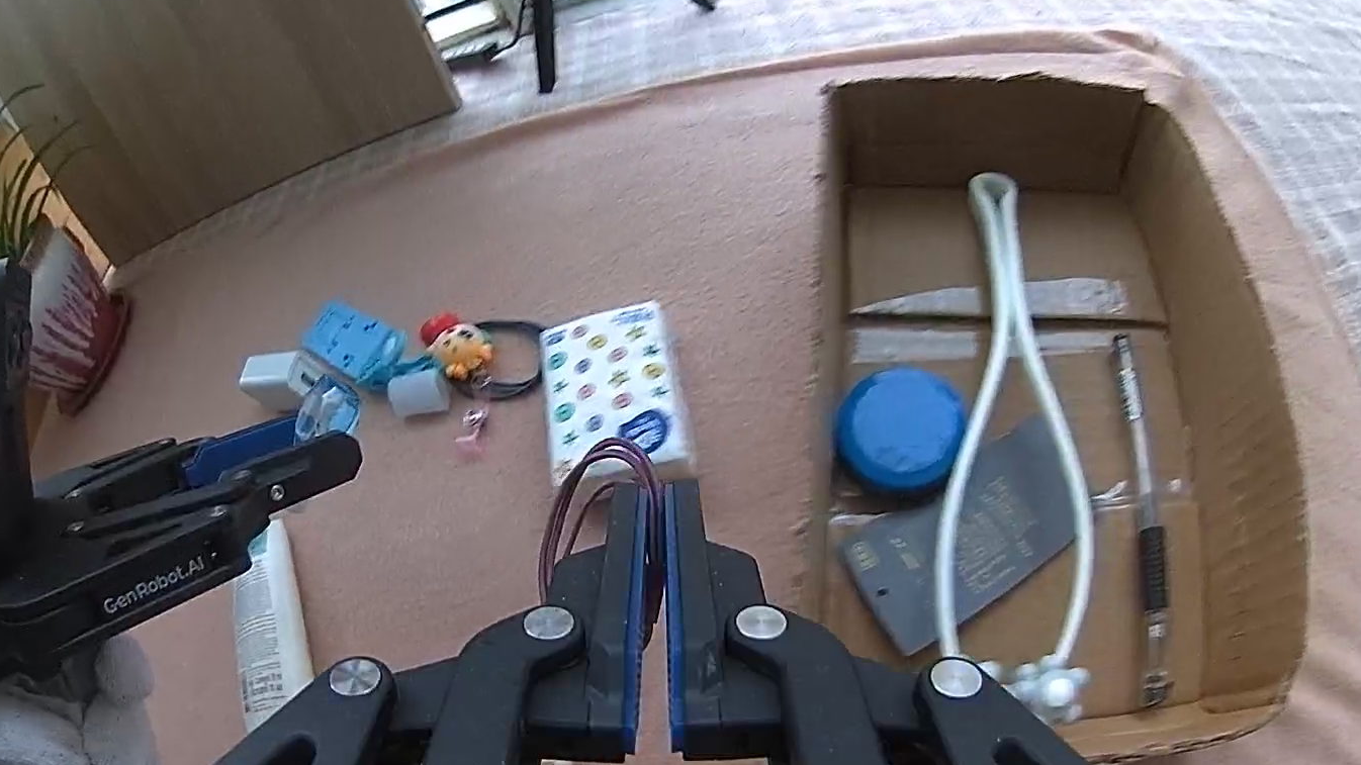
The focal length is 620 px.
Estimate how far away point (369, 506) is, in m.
0.274
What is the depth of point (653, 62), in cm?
40.3
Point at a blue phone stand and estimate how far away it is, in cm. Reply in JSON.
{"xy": [346, 338], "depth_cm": 32.9}
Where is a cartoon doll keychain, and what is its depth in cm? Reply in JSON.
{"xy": [462, 346], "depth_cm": 28.7}
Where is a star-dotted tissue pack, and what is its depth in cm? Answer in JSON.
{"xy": [617, 386], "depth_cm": 23.9}
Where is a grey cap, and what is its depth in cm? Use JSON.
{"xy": [420, 393], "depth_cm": 28.5}
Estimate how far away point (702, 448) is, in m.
0.246
